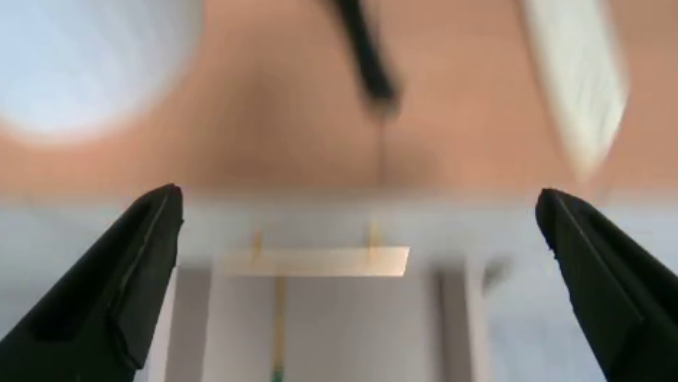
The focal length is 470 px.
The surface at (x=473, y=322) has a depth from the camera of 51.5cm.
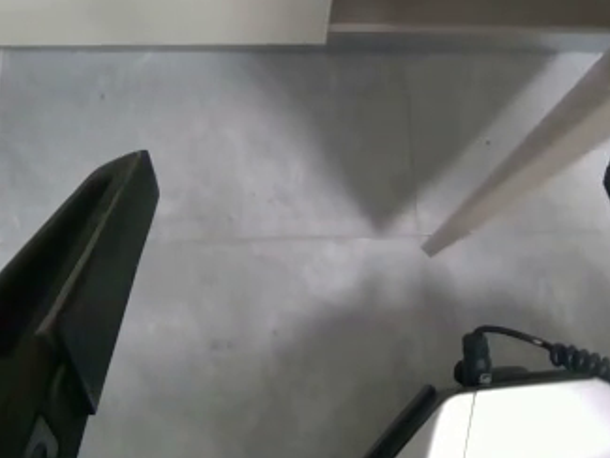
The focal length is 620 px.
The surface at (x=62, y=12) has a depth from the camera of 66.7cm.
